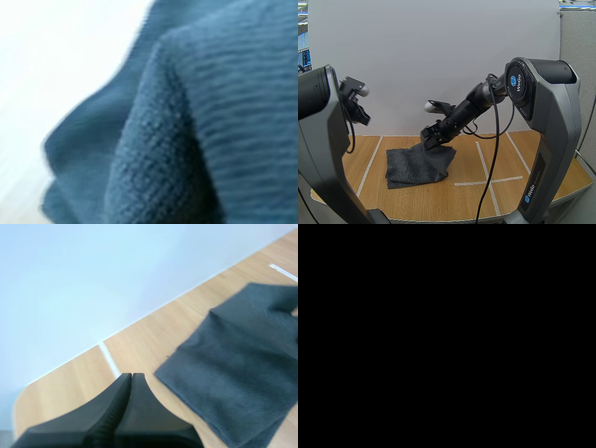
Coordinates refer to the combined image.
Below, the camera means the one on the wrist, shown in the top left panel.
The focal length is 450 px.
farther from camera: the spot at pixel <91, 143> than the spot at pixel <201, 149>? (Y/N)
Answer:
Y
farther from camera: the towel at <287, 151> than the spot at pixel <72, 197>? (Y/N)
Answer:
N
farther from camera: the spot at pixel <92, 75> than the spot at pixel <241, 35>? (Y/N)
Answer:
Y
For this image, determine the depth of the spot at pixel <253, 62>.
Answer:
About 11 centimeters from the camera.
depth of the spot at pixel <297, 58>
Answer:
It's 10 centimeters away.
